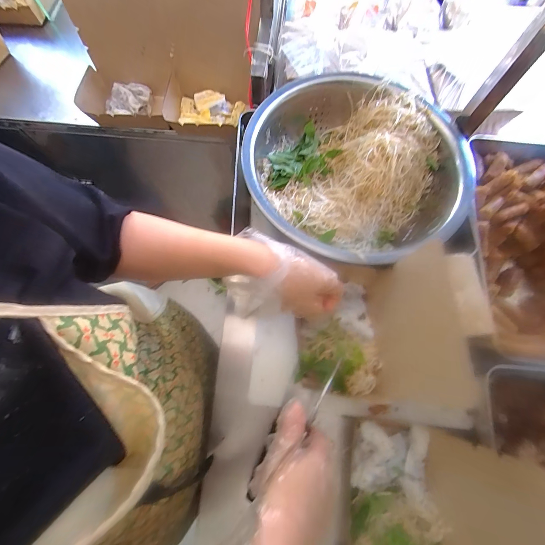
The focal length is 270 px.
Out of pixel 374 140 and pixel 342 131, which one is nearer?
pixel 374 140

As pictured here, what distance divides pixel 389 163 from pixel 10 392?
0.529m

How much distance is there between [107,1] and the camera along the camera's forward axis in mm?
524

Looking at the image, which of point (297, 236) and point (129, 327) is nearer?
point (129, 327)

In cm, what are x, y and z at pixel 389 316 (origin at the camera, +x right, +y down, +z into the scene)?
(18.3, 6.8, 42.9)

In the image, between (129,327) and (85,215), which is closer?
(129,327)

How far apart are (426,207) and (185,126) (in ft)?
1.708

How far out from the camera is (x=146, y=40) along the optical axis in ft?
1.865

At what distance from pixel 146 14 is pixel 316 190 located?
510 millimetres

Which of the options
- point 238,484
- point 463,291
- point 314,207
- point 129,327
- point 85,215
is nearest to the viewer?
point 129,327

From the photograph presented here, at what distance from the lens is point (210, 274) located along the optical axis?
13.78 inches

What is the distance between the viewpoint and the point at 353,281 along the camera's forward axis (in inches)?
18.58

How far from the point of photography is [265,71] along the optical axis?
0.491 metres

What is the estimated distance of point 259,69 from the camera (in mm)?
484

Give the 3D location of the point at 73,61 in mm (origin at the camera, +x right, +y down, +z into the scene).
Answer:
(-755, -803, 1020)

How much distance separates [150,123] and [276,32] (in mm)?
375

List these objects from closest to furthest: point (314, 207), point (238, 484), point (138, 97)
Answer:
point (314, 207), point (238, 484), point (138, 97)

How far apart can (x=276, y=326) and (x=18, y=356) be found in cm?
34.7

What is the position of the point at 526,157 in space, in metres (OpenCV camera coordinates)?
(0.497, -0.226, 0.542)

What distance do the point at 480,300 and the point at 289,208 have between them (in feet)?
1.070

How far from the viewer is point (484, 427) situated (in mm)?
398

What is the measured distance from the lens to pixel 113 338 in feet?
0.718

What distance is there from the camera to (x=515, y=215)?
1.577ft
